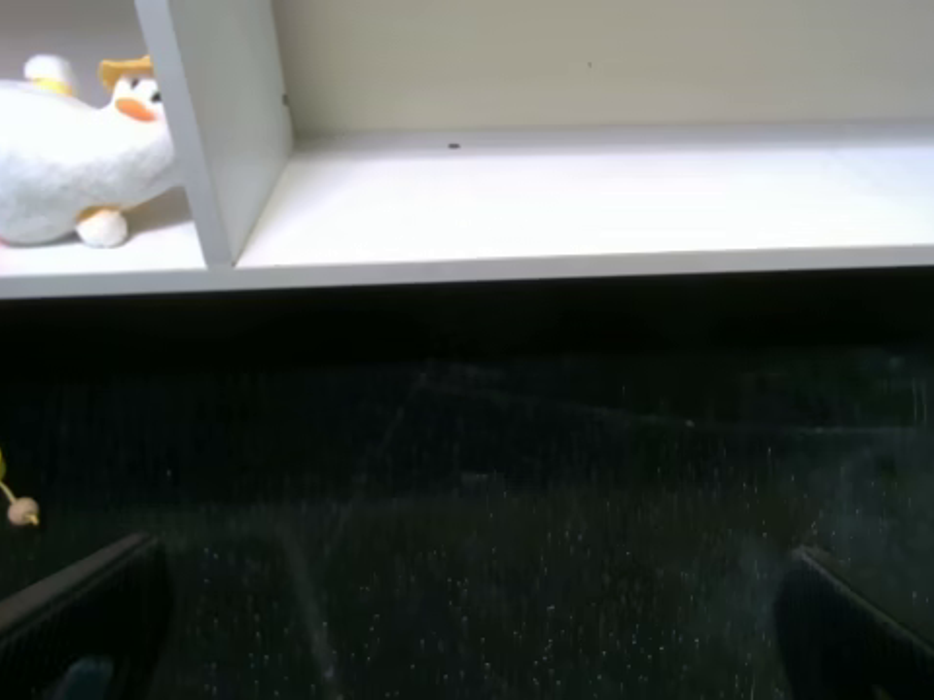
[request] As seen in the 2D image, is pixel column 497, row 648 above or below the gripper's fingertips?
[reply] below
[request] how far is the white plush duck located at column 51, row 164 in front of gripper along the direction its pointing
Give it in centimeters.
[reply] 21.6 centimeters
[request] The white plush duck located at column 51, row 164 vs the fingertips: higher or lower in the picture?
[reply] higher
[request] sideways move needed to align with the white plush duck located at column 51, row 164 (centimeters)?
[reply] left: 19.5 centimeters
